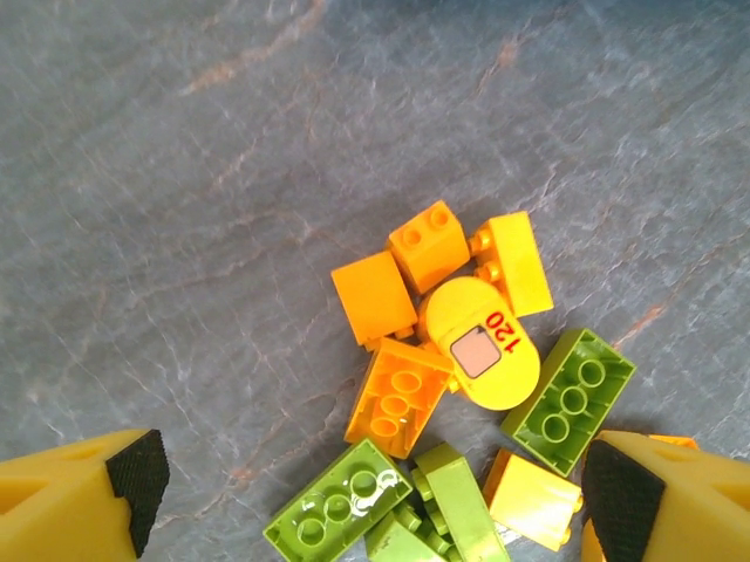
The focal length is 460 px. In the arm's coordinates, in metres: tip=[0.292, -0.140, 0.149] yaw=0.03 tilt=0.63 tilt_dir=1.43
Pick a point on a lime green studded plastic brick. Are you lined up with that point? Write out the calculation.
Lime green studded plastic brick: pixel (584, 375)
Where the gripper would land, going straight down: (344, 399)
Error right in the image ≈ 0.117 m
Error up in the image ≈ 0.010 m
Image right, in the arm's axes = (cos(yaw), sin(yaw)) = (cos(0.03), sin(0.03)) = (1.000, 0.030)
Image up, in the arm's axes = (-sin(yaw), cos(yaw)) = (-0.030, 1.000)
Move = error right × image right + error up × image up = 0.117 × (1.000, 0.030) + 0.010 × (-0.030, 1.000) = (0.117, 0.014) m
Goal = tip + move = (0.292, -0.140) + (0.117, 0.014) = (0.409, -0.126) m
Length of the move = √(0.117² + 0.014²) = 0.118 m
Lined up (within 0.02 m)? 0.118 ≥ 0.02, so no
